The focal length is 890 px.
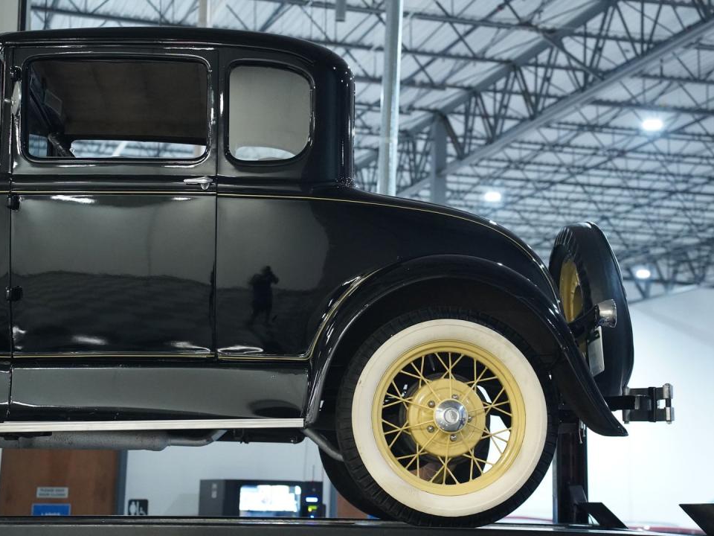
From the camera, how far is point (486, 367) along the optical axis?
2.81m

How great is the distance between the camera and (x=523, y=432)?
271 centimetres

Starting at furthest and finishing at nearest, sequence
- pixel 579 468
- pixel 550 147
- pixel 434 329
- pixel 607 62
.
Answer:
pixel 550 147 > pixel 607 62 > pixel 579 468 > pixel 434 329

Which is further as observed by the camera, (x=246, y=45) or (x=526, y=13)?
(x=526, y=13)

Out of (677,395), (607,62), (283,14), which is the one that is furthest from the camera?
(677,395)

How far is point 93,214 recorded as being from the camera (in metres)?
2.73

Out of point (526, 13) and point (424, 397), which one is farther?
point (526, 13)

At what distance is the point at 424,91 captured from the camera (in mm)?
14377

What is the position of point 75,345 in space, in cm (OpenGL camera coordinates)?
(-85, -23, -270)

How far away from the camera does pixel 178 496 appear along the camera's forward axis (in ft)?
23.6

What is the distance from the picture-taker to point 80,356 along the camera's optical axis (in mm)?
2688

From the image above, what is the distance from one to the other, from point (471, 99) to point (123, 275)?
12.8m

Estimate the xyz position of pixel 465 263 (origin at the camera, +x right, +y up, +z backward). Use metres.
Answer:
(0.33, 0.01, -2.72)

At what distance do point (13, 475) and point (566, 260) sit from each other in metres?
4.33

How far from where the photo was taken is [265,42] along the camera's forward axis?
2877 millimetres

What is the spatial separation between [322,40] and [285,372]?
1013cm

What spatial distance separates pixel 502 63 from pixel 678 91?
130 inches

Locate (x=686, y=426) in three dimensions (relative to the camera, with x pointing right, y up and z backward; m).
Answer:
(8.05, -3.87, -21.88)

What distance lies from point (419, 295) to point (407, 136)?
13238mm

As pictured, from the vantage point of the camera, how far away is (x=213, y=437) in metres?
2.86

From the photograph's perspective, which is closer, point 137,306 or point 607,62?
point 137,306

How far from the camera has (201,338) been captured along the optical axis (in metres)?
2.73

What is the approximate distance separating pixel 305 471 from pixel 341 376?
15.1ft
